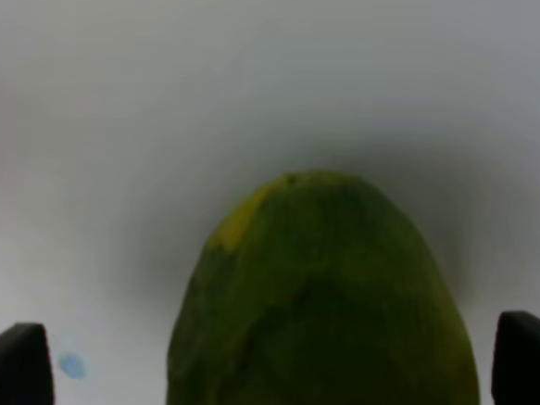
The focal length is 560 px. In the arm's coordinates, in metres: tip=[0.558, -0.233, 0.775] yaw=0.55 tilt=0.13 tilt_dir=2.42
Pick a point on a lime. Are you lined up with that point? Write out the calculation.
Lime: at (319, 302)
Going straight down, the gripper lands at: (267, 343)
Error right in the image ≈ 0.009 m
Error up in the image ≈ 0.016 m
Image right, in the arm's axes = (cos(yaw), sin(yaw)) = (cos(0.55), sin(0.55)) = (0.853, 0.523)
Image up, in the arm's axes = (-sin(yaw), cos(yaw)) = (-0.523, 0.853)
Move = error right * image right + error up * image up = 0.009 * (0.853, 0.523) + 0.016 * (-0.523, 0.853) = (-0.001, 0.018) m
New position = tip + move = (0.558, -0.233) + (-0.001, 0.018) = (0.557, -0.215) m
Distance to move = sqrt((-0.001)^2 + 0.018^2) = 0.018 m
Lined up (within 0.02 m)? 0.018 < 0.02, so yes
